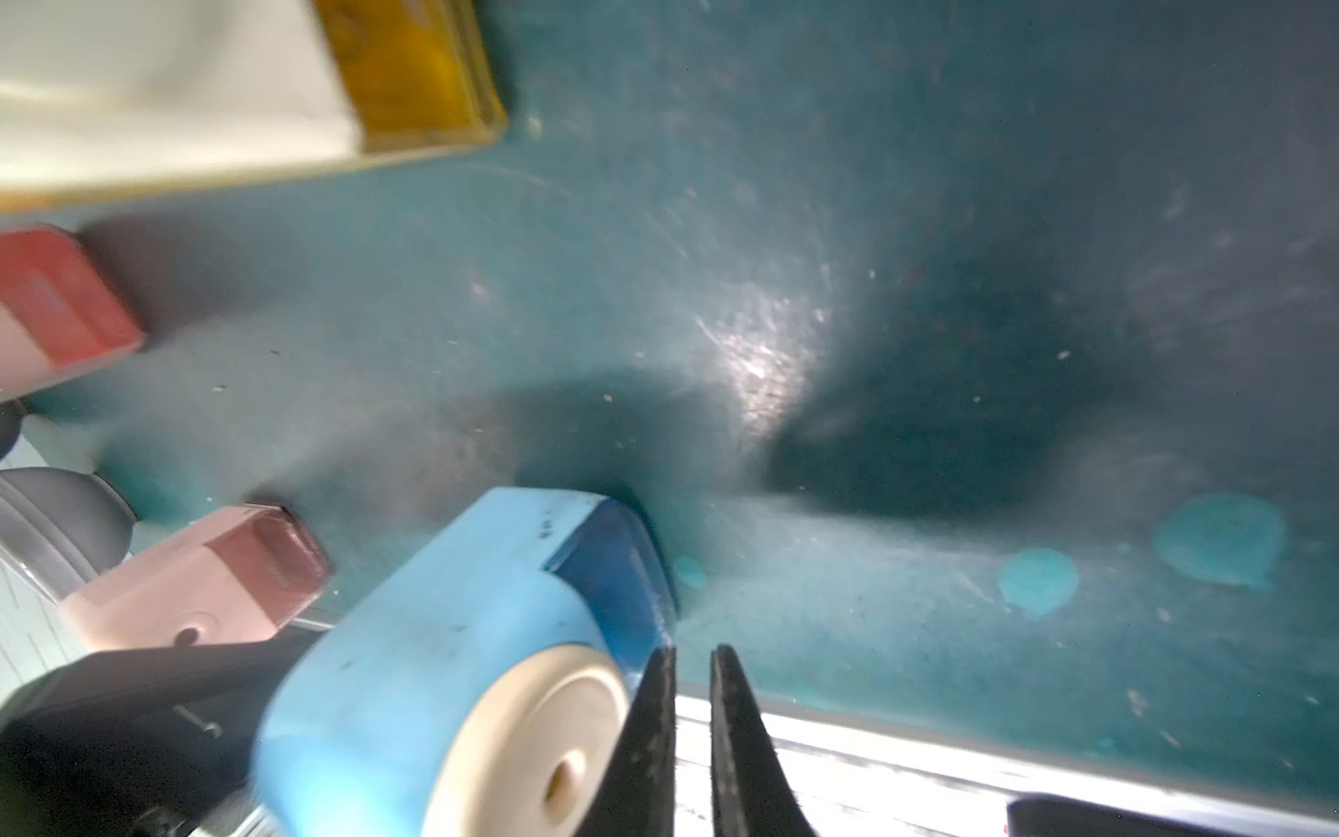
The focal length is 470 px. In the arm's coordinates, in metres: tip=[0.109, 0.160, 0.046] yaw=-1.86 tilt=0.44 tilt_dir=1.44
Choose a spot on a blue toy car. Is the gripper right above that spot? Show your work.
Blue toy car: pixel (615, 572)
Where the gripper would land: (740, 544)
Error right in the picture: about -0.029 m
Error up in the picture: about -0.005 m
Picture right, in the arm's axes = (cos(yaw), sin(yaw)) = (cos(-1.86), sin(-1.86)) = (-0.285, -0.958)
Picture up, in the arm's axes = (-sin(yaw), cos(yaw)) = (0.958, -0.285)
Move = error right * picture right + error up * picture up = -0.029 * (-0.285, -0.958) + (-0.005) * (0.958, -0.285) = (0.003, 0.029) m
Goal = tip + move = (0.109, 0.160) + (0.003, 0.029) = (0.112, 0.189) m
Distance to move = sqrt(0.003^2 + 0.029^2) = 0.029 m
Lined up (within 0.02 m)? 0.029 >= 0.02, so no
